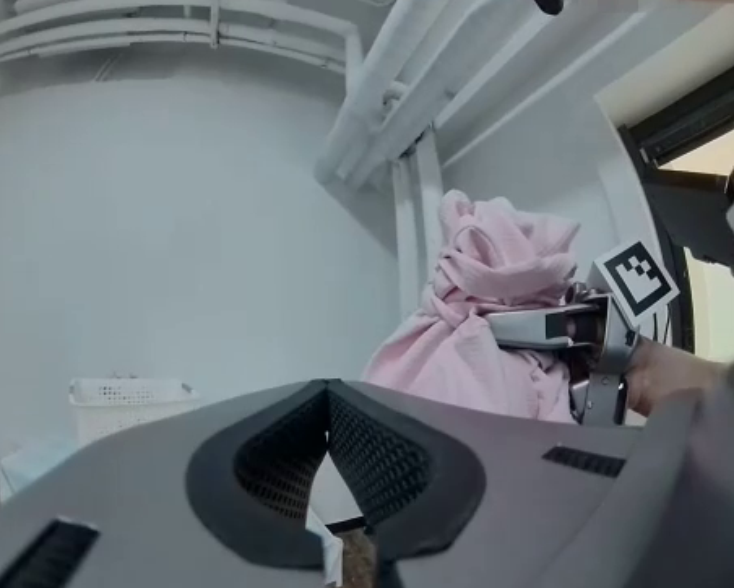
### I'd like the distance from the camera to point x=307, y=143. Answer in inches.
Looks like 48.1 inches.

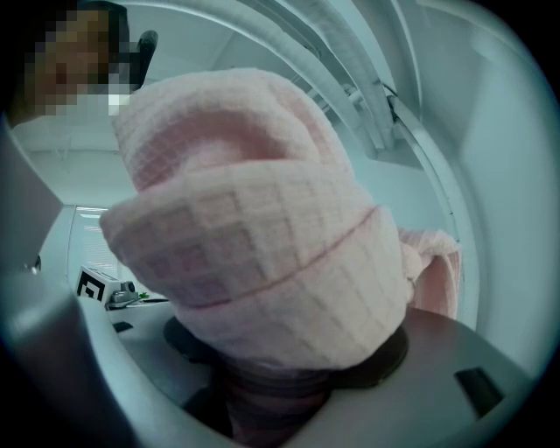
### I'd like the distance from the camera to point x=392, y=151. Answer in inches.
Looks like 35.2 inches.

